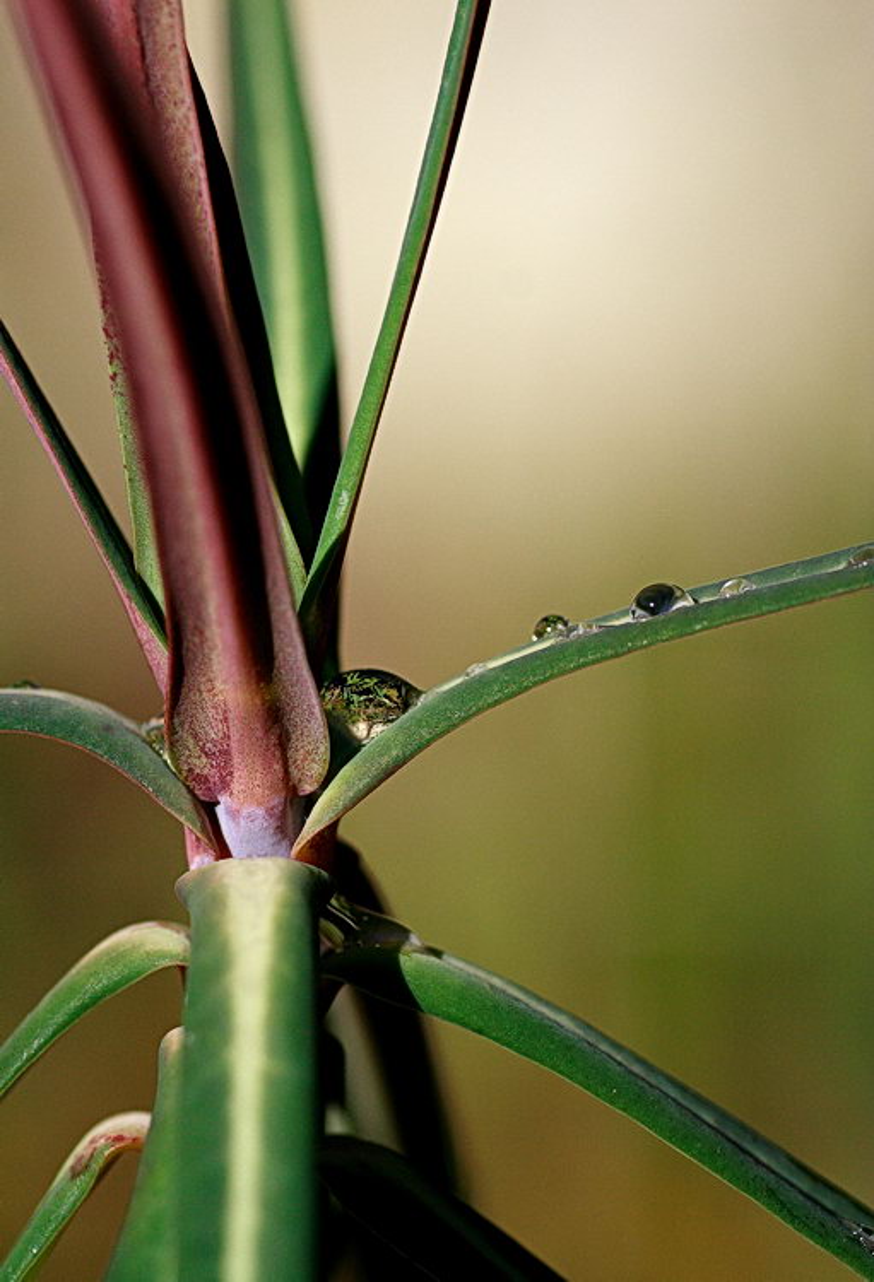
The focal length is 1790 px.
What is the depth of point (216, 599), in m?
0.067
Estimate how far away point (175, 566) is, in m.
0.066
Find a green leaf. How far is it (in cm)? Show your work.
Pixel: (402, 1053)
Edges: (341, 841), (443, 1187)
Span in pixels = sqrt((443 - 341)**2 + (1187 - 841)**2) = 361 px
True span ~ 1.9 cm
Distance from the camera = focal length * true span / span in pixels = 1790 * 1.9 / 361 = 9.4 cm
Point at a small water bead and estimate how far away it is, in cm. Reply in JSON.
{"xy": [368, 699], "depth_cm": 8.4}
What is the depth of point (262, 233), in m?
0.092
